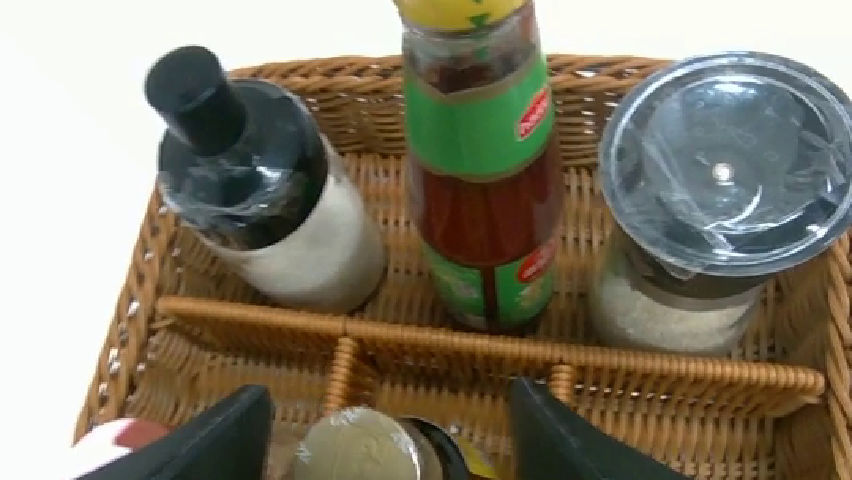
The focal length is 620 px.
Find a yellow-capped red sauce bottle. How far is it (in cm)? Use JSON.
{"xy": [478, 138], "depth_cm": 15.5}
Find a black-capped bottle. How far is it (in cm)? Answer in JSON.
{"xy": [242, 185], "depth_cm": 20.2}
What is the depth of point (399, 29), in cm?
36.3
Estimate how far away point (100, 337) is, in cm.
33.5
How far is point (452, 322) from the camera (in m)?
0.289
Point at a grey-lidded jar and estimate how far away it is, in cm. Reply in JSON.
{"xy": [731, 168], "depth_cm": 15.1}
